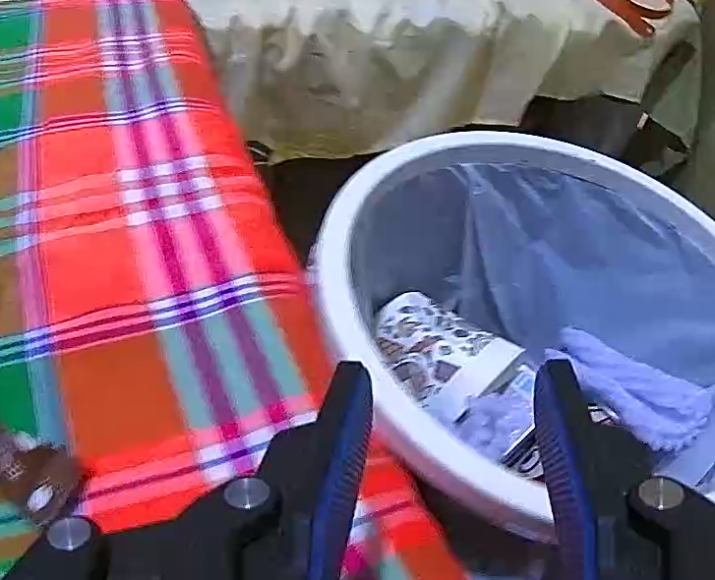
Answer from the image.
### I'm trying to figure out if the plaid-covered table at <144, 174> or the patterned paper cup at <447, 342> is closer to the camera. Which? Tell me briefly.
I'd say the plaid-covered table.

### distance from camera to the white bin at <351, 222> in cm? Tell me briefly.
Somewhere near 26.3 cm.

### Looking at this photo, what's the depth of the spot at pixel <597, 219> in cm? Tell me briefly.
It's 35.3 cm away.

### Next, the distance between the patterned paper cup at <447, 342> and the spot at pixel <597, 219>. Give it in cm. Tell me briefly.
Somewhere around 12.2 cm.

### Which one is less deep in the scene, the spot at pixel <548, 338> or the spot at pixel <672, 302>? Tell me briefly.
It's the spot at pixel <672, 302>.

